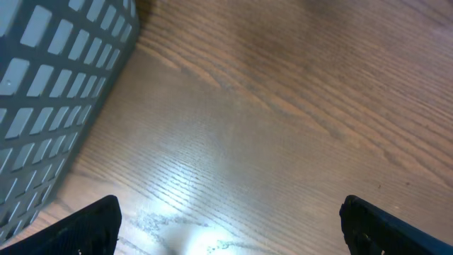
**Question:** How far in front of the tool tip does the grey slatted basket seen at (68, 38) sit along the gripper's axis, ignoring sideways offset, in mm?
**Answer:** approx. 118 mm

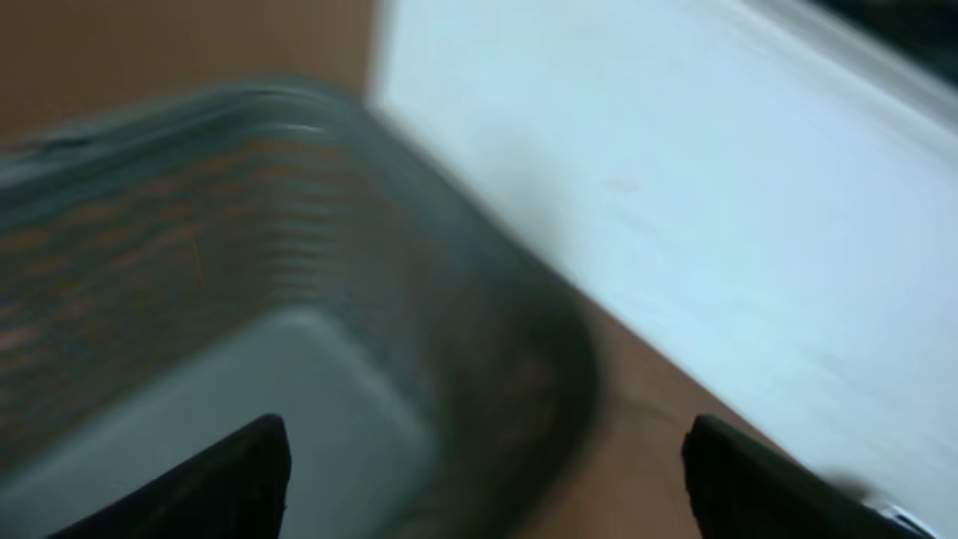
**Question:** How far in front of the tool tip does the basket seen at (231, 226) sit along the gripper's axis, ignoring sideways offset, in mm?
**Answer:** approx. 262 mm

